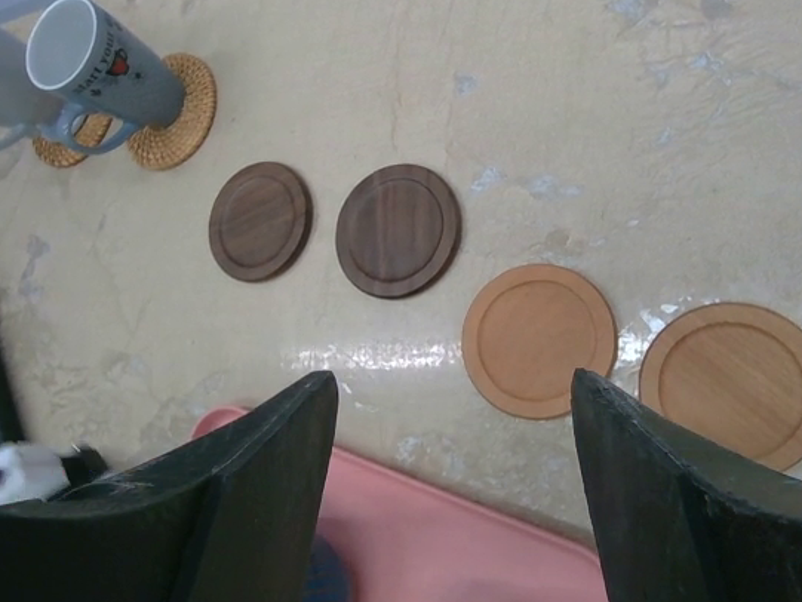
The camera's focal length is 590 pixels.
lateral gap from the gripper to the dark brown round wooden coaster at column 401, row 218 (cm; use signs: + is left): 4
the dark brown round wooden coaster at column 401, row 218 depth along approach from the jaw tips (cm): 21
forward gap from the jaw tips along the gripper's pointing direction to the woven coaster at column 159, row 149 (cm): 32
forward gap from the jaw tips along the gripper's pointing direction to the pink tray at column 449, row 574 (cm): 2
lateral correction for the woven coaster at column 159, row 149: left
